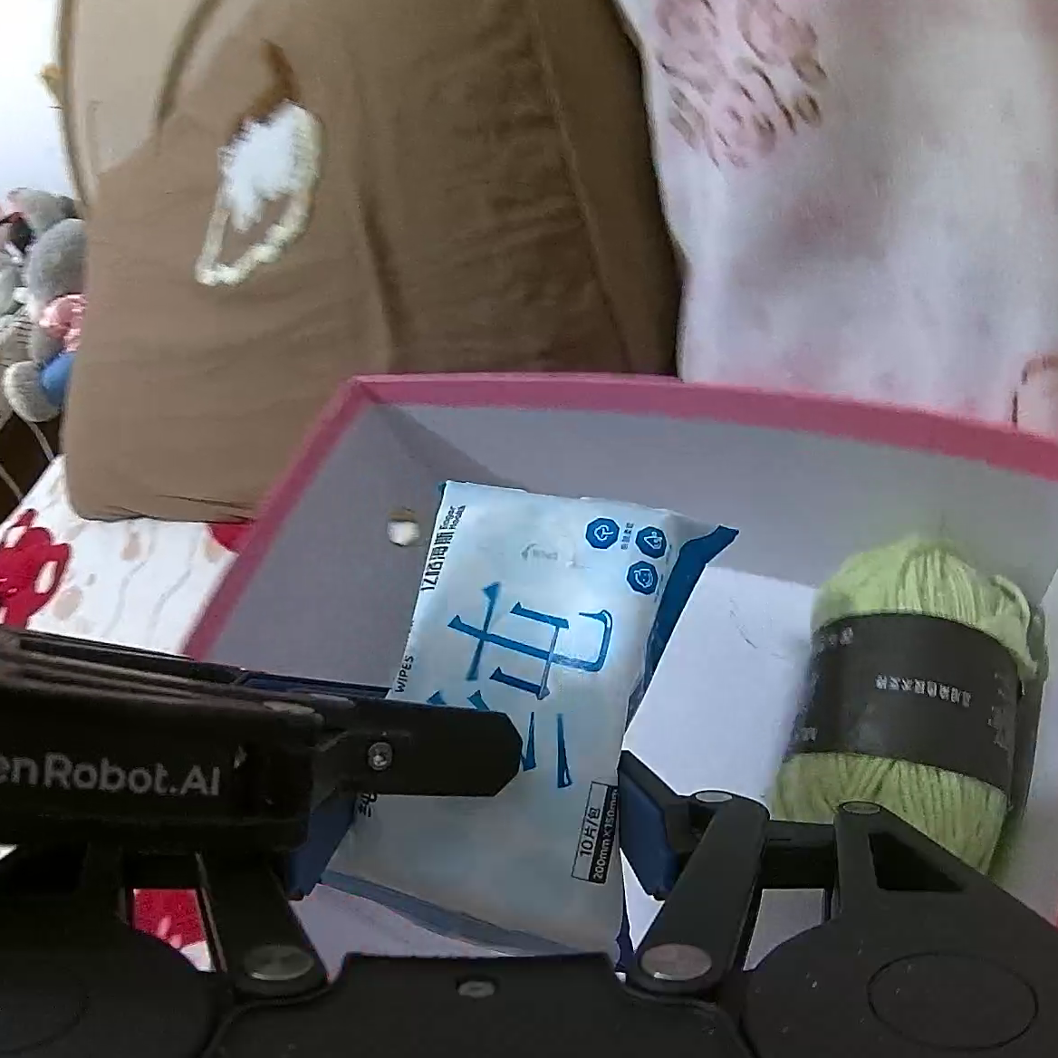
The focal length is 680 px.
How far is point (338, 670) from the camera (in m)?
0.304
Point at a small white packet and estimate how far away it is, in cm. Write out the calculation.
Position in the image: (549, 606)
Edge pixels: (463, 939), (590, 500)
Apparent size = √((590 - 463)² + (939 - 500)²) = 457 px
Real size ≈ 9.5 cm
Depth = focal length · real size / apparent size = 680 · 9.5 / 457 = 14.1 cm
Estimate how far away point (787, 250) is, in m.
0.170
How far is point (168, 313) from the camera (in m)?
0.393
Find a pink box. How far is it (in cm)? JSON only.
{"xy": [816, 479], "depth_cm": 19.3}
